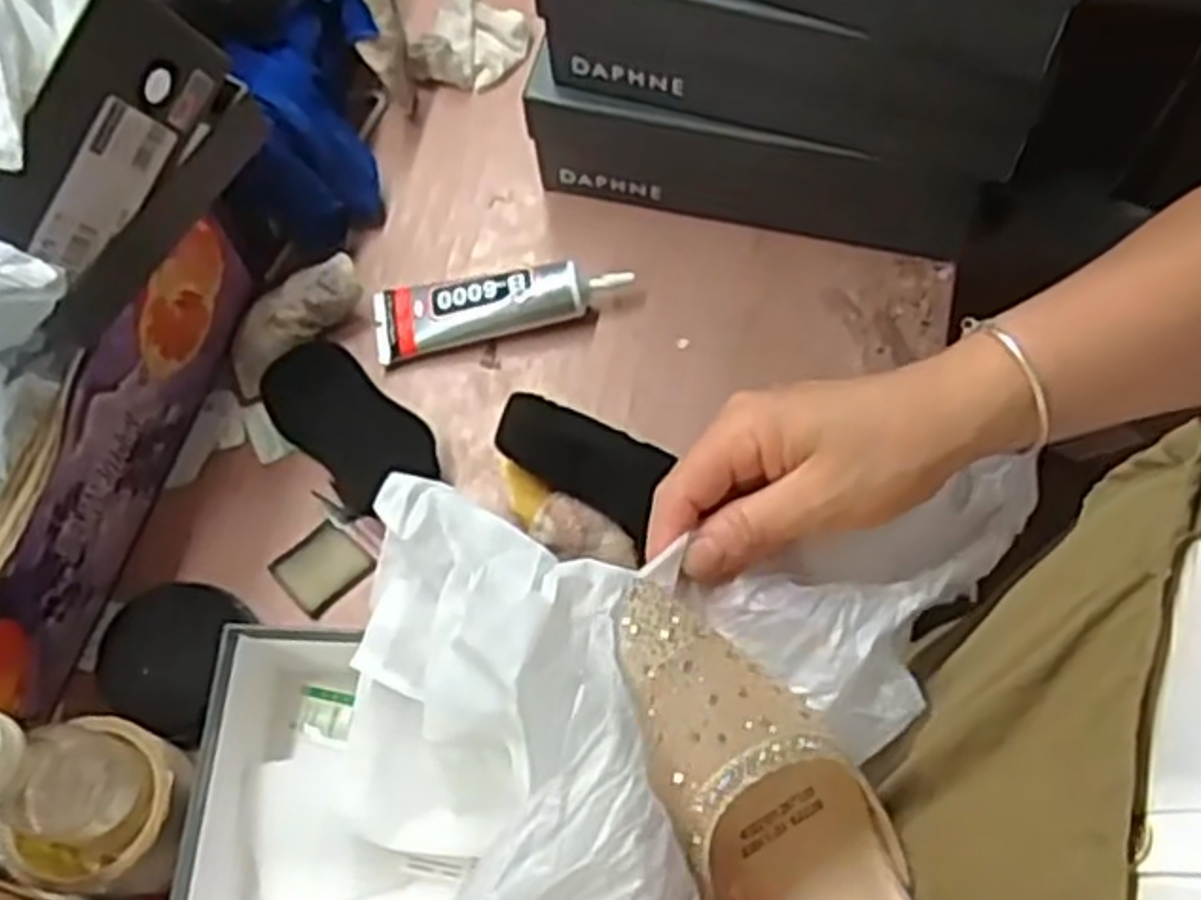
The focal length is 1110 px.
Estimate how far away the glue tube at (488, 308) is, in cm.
74.9
